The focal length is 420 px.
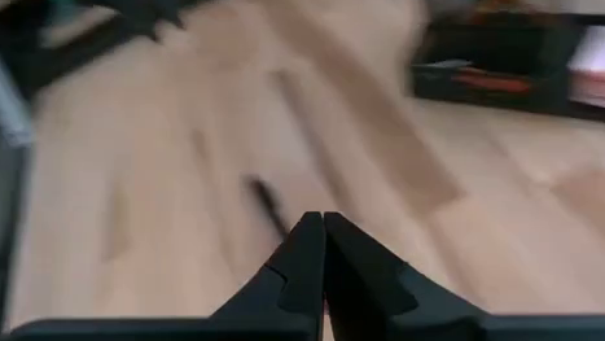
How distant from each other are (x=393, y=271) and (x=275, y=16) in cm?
47.6

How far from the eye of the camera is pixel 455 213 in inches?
11.63

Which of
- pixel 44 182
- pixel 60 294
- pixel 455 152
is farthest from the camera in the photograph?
pixel 44 182

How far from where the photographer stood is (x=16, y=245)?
427mm

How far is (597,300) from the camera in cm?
24.2

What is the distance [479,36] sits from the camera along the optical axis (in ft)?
1.116

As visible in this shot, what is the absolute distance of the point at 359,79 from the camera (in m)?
0.396

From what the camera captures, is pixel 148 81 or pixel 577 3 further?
pixel 148 81

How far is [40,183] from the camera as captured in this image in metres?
0.473

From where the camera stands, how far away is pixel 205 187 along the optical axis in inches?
15.16

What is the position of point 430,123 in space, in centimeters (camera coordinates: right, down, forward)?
(10.4, -3.8, 34.3)

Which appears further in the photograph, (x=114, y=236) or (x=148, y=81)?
(x=148, y=81)

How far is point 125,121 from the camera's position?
48.6 centimetres

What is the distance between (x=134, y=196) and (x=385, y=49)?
28.5cm

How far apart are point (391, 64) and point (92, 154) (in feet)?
1.123

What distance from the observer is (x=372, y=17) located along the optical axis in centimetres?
43.9

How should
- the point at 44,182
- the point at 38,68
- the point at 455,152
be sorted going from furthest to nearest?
1. the point at 38,68
2. the point at 44,182
3. the point at 455,152

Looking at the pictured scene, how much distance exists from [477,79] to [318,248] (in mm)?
286

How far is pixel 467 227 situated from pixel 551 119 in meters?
0.106

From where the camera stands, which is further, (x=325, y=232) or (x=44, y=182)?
(x=44, y=182)

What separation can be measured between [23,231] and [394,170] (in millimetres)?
387

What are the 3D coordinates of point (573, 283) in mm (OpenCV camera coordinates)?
(157, 65, 250)

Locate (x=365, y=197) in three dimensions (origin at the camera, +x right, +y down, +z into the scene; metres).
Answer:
(0.048, 0.020, 0.324)
